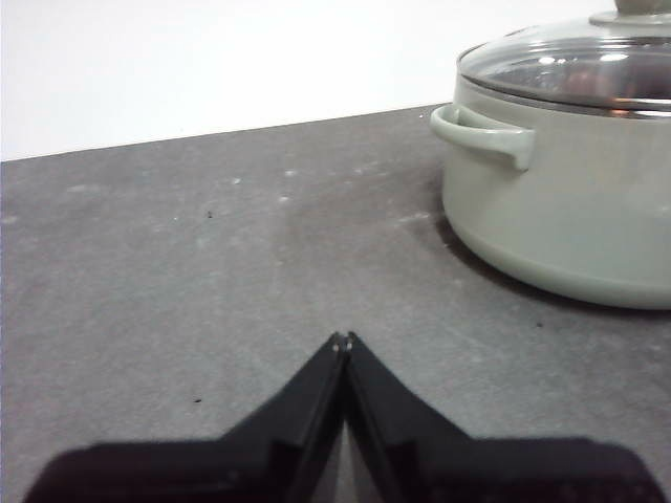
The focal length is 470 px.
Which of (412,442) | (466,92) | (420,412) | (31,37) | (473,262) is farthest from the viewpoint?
(31,37)

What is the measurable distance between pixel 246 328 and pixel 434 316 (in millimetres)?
129

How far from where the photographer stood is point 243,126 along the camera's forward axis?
73.3cm

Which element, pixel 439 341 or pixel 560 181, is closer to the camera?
pixel 560 181

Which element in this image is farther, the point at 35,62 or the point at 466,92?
the point at 35,62

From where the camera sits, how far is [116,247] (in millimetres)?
435

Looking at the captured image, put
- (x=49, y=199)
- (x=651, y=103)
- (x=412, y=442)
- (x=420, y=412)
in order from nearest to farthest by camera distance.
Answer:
(x=412, y=442) → (x=420, y=412) → (x=651, y=103) → (x=49, y=199)

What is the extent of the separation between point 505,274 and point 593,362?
0.082m

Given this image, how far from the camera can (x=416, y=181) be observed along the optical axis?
51.5cm

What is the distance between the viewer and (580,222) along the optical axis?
27.6 centimetres

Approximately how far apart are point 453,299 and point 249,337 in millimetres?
146

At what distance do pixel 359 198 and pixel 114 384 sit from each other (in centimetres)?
28.8

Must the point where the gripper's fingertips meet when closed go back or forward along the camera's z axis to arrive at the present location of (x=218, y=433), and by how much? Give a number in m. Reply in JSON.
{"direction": "forward", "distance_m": 0.124}

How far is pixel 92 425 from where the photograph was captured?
0.266 meters

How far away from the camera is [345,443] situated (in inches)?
9.82

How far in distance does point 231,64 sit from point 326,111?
0.157 m

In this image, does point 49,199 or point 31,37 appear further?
point 31,37

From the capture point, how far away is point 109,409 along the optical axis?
0.903 ft

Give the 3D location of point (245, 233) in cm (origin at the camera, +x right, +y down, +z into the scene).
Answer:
(-9.1, -1.8, 44.4)

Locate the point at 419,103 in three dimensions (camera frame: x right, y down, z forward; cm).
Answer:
(12.5, -24.4, 78.1)

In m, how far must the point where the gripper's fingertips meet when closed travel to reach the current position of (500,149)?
0.190

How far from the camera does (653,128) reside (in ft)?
0.784

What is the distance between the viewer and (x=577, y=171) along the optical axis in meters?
0.265

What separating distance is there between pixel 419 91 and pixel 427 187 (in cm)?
33.0

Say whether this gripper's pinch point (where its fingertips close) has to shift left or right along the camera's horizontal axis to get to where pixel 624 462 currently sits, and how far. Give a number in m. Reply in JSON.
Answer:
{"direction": "right", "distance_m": 0.032}

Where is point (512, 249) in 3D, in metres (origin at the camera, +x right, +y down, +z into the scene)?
(0.111, -0.001, 0.315)

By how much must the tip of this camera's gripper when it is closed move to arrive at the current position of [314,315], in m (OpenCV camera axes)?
(-0.021, 0.018, 0.202)
